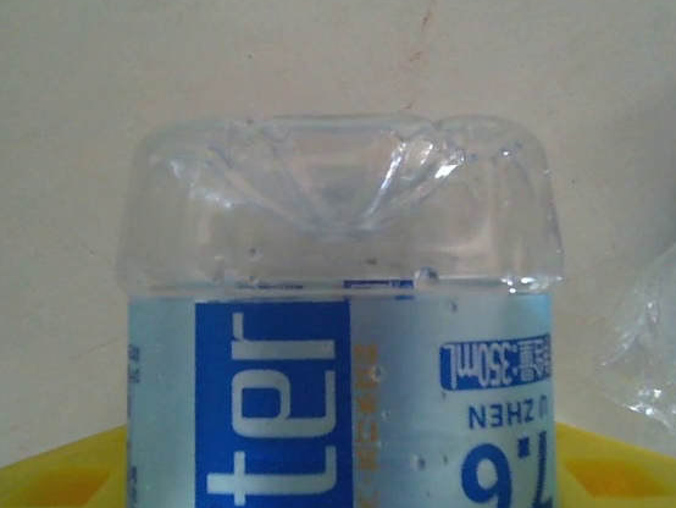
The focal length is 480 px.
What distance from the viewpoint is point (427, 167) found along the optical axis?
0.107 metres

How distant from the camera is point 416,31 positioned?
4.44 inches

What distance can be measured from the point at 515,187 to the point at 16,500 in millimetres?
107

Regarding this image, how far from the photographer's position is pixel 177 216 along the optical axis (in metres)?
0.102

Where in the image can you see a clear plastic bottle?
(345, 368)

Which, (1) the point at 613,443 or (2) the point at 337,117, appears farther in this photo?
(2) the point at 337,117

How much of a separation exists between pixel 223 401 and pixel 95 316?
2.52 inches

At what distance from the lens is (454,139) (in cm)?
11.0

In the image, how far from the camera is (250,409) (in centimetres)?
5.2

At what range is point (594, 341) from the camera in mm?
111

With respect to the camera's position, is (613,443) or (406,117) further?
(406,117)

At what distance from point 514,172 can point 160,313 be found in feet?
0.284

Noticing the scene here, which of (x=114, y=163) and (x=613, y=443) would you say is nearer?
(x=613, y=443)

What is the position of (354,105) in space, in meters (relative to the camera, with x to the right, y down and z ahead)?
(0.004, -0.034, 0.110)

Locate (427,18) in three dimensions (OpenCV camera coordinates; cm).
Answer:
(2.1, -5.5, 11.3)

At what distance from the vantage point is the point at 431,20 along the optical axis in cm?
11.3

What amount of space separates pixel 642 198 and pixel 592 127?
0.068 feet

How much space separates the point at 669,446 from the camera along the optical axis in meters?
0.110
